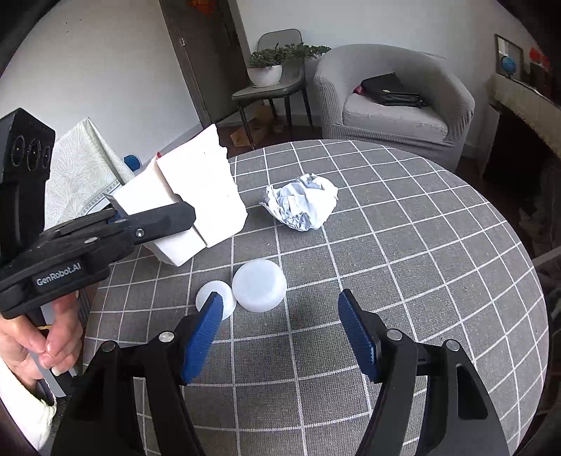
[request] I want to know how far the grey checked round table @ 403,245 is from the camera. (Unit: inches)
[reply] roughly 6.1 in
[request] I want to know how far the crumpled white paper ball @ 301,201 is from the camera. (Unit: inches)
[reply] roughly 6.4 in
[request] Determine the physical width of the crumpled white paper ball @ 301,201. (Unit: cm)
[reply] roughly 5.7 cm
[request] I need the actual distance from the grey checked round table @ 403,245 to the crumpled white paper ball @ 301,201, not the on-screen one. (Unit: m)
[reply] roughly 0.091 m
